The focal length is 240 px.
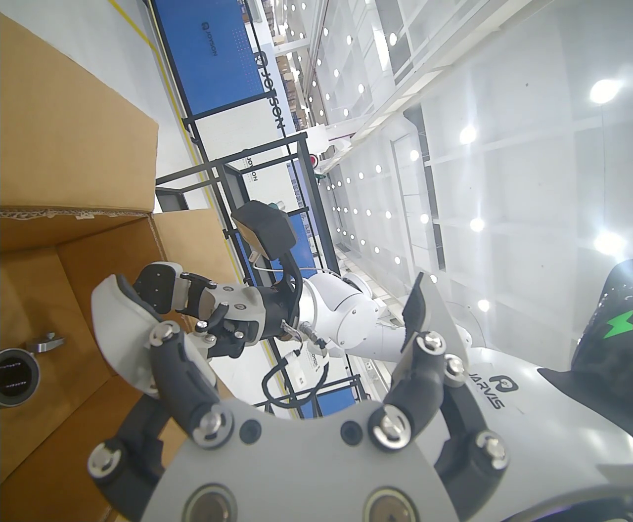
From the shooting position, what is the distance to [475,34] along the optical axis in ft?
9.95

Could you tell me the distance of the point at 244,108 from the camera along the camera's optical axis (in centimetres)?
263.7

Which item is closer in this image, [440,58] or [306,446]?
[306,446]

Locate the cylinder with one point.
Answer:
(14,376)

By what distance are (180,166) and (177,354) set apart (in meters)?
2.62

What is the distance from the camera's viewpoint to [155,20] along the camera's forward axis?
2280 millimetres

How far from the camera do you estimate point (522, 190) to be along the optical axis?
137.52 inches

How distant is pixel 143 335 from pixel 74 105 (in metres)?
0.23

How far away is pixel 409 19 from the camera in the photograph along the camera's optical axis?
3.56 m

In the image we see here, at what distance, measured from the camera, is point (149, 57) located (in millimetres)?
2123

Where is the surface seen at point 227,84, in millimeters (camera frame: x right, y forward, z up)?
(-834, 2535, 1999)

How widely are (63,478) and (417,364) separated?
317mm

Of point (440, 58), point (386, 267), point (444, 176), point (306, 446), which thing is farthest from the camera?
point (386, 267)

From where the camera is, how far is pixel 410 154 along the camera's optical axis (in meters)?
5.04

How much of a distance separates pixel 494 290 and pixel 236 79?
5273 millimetres

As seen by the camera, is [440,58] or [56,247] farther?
[440,58]

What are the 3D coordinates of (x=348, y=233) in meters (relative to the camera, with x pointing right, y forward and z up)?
(1.308, 6.762, 0.914)

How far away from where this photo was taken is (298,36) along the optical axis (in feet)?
13.92
